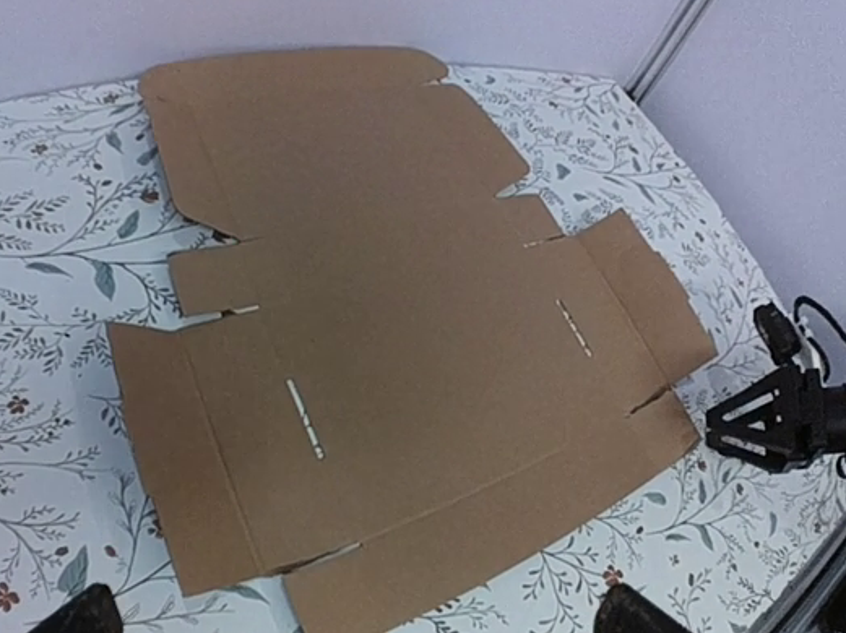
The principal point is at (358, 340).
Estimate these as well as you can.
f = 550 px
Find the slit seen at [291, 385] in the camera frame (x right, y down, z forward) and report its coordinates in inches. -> (-1.8, 1.2, 14.8)
